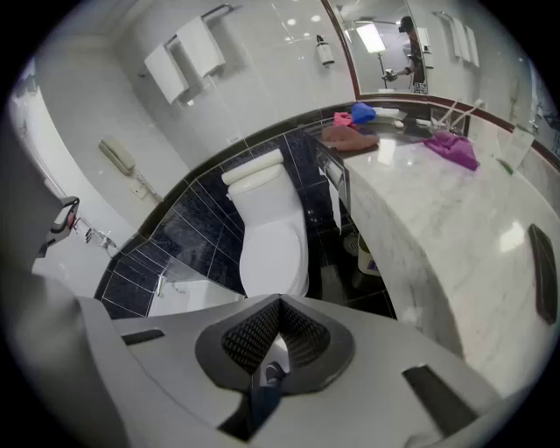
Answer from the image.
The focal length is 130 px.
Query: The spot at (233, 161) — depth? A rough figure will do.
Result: 0.77 m
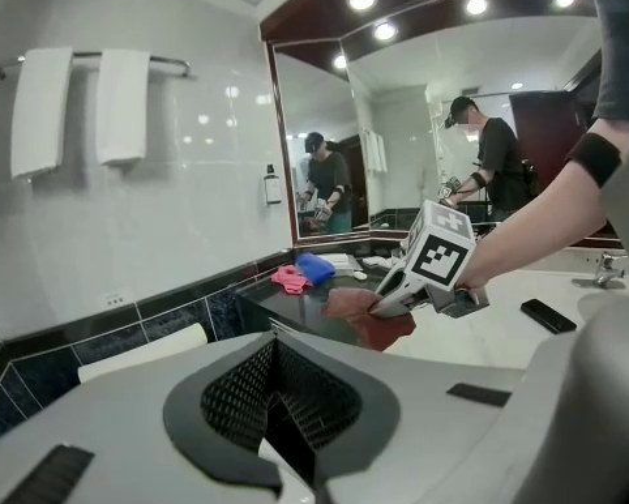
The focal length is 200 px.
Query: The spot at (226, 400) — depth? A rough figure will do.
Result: 0.07 m
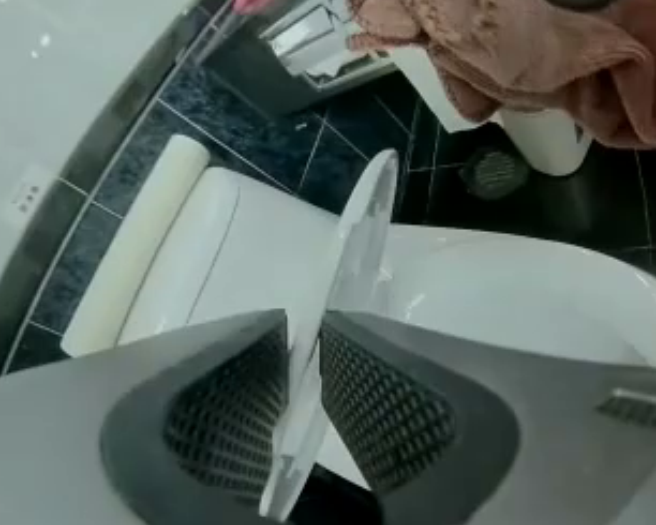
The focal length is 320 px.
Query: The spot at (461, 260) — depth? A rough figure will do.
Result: 0.45 m
